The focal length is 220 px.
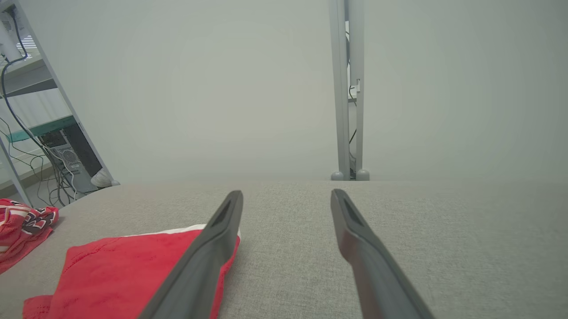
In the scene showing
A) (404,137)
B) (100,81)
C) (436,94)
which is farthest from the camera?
(100,81)

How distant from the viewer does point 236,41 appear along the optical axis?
57.8 cm

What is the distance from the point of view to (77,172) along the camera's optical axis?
1.440 meters

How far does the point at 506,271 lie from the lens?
0.194 m

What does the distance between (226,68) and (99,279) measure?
0.583m

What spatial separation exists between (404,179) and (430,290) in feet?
1.727

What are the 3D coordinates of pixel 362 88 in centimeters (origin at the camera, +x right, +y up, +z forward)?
(20.5, 23.2, 56.8)

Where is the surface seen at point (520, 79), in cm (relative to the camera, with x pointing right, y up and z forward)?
(53.2, 22.0, 46.2)

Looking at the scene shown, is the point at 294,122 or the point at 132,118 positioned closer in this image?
the point at 294,122

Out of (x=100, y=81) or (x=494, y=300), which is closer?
(x=494, y=300)

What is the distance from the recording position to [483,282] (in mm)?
190

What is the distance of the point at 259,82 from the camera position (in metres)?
0.615

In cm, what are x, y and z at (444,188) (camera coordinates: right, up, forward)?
(24.7, -1.7, 33.3)

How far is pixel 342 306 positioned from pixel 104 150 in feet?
3.525

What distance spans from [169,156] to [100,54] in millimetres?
383

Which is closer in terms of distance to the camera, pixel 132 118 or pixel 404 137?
pixel 404 137

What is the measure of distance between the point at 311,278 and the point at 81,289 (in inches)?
8.41

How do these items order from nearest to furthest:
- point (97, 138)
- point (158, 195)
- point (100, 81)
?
point (158, 195)
point (100, 81)
point (97, 138)

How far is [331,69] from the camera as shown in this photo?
55.8 centimetres

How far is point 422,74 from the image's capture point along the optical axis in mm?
515

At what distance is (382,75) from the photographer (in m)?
0.540

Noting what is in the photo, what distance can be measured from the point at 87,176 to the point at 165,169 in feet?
3.428

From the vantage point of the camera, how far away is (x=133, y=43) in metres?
0.641
